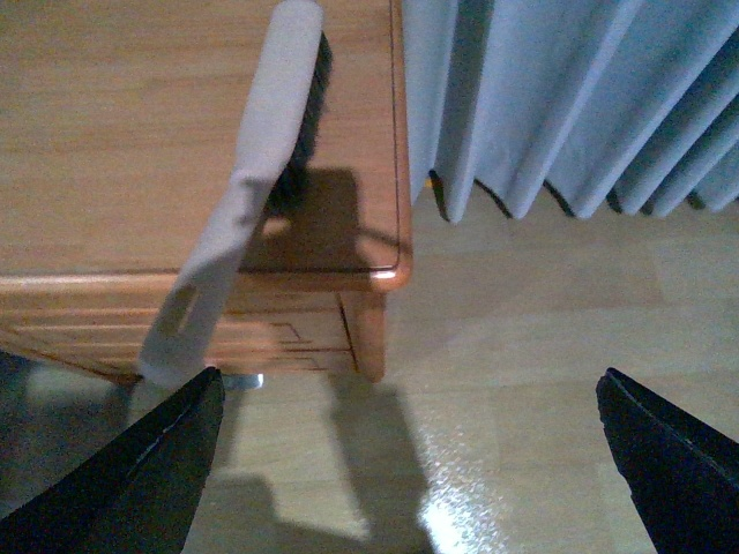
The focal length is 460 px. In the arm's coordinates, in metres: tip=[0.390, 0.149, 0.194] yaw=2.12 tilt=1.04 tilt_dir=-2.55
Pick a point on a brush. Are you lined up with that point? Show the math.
Brush: at (278, 127)
Spot straight below the gripper: (400, 519)
Gap right in the image: about -0.069 m
Gap up in the image: about 0.184 m
Image right, in the arm's axes = (cos(yaw), sin(yaw)) = (cos(2.12), sin(2.12)) = (-0.522, 0.853)
Image up, in the arm's axes = (-sin(yaw), cos(yaw)) = (-0.853, -0.522)
Move = gap right * image right + gap up * image up = -0.069 * (-0.522, 0.853) + 0.184 * (-0.853, -0.522) = (-0.121, -0.155) m
Target = tip + move = (0.390, 0.149) + (-0.121, -0.155) = (0.269, -0.006) m
Distance to move = sqrt((-0.121)^2 + (-0.155)^2) = 0.197 m
Lined up (within 0.02 m)? 0.197 >= 0.02, so no
